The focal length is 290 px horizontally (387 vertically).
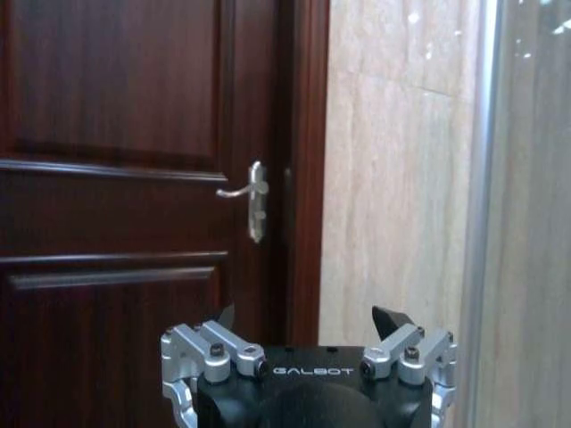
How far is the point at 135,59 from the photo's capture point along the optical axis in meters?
0.620

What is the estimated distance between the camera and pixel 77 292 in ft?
1.989

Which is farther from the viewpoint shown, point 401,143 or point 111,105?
point 401,143

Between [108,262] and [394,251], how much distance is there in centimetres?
68.9

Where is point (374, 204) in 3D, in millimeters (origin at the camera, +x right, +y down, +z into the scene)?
(217, -25, 750)

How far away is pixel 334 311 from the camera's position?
723mm

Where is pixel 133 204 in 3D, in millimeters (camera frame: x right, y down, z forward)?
(-340, -21, 633)

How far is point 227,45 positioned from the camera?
0.686m

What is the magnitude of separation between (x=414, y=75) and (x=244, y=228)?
543 millimetres

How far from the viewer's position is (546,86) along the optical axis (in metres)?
0.894

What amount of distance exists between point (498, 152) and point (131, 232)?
989mm

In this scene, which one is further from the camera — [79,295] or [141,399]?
[141,399]

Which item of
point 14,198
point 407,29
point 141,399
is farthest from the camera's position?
point 407,29

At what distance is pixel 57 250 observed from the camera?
1.928 ft

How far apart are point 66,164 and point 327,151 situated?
0.553 m

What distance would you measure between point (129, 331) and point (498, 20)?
1.136m

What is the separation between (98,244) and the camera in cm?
61.3

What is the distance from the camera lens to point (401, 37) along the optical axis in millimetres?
755

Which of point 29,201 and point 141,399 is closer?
point 29,201

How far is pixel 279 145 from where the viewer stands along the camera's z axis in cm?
72.1

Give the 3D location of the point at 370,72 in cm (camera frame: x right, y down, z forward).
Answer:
(20.2, -27.2, 72.8)

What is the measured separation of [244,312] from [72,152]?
45.6cm

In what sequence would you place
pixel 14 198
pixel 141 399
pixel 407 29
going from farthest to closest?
pixel 407 29, pixel 141 399, pixel 14 198
